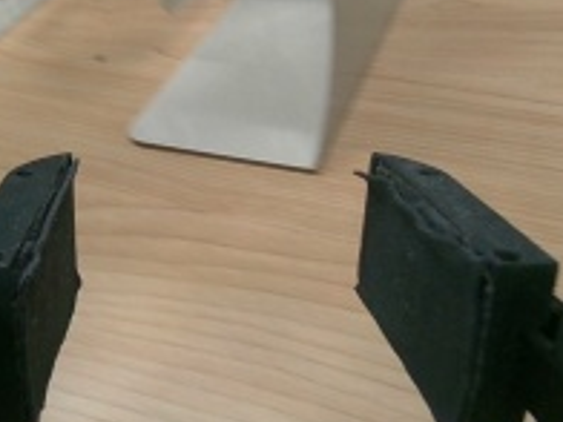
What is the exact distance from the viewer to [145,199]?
22.8cm

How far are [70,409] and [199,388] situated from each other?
0.123 ft

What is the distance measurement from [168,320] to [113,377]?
2.4 centimetres

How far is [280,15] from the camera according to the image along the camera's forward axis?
302 mm

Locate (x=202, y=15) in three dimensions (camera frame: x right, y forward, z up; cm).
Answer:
(-4.1, 31.7, 10.2)

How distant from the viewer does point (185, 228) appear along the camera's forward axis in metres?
0.216

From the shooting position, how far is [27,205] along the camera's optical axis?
8.0 centimetres

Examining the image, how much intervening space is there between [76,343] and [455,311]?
14.0cm

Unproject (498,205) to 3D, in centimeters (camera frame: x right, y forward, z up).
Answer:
(6.5, 20.8, 0.2)

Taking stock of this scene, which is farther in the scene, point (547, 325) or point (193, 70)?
point (193, 70)

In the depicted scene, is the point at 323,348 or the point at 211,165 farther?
the point at 211,165

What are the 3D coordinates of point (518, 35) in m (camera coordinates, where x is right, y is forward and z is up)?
(0.094, 0.268, 0.071)

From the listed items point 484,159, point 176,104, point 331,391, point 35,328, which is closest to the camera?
point 35,328

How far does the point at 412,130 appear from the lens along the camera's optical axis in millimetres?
236

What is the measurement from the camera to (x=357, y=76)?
9.89 inches

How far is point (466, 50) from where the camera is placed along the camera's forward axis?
265 mm

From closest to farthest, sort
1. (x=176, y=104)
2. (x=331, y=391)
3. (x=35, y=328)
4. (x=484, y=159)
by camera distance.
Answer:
(x=35, y=328)
(x=331, y=391)
(x=484, y=159)
(x=176, y=104)

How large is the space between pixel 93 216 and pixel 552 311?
7.04 inches

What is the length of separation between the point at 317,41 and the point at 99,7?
14.3 centimetres

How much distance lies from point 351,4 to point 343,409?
0.456 ft

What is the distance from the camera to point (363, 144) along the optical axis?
0.234 metres

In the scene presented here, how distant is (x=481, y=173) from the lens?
0.714 feet

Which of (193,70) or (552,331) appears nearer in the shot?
(552,331)
